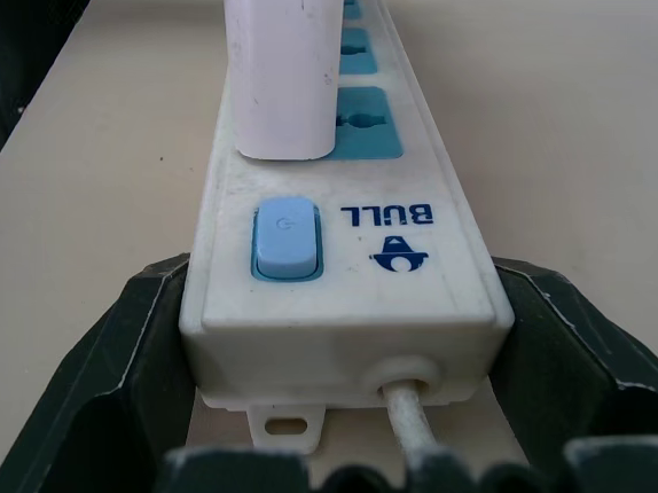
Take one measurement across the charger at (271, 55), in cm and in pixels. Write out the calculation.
True size: about 2.2 cm
Edges: (228, 55), (339, 55)
Size in the image = 339 - 228 = 111 px
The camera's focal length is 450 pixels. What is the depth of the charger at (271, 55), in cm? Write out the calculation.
Distance = focal length * true size / size in the image = 450 * 2.2 / 111 = 8.9 cm
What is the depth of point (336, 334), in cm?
7.3
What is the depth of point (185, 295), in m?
0.076
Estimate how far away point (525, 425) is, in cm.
7.4
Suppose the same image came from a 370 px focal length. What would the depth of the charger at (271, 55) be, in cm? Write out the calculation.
Distance = focal length * true size / size in the image = 370 * 2.2 / 111 = 7.3 cm
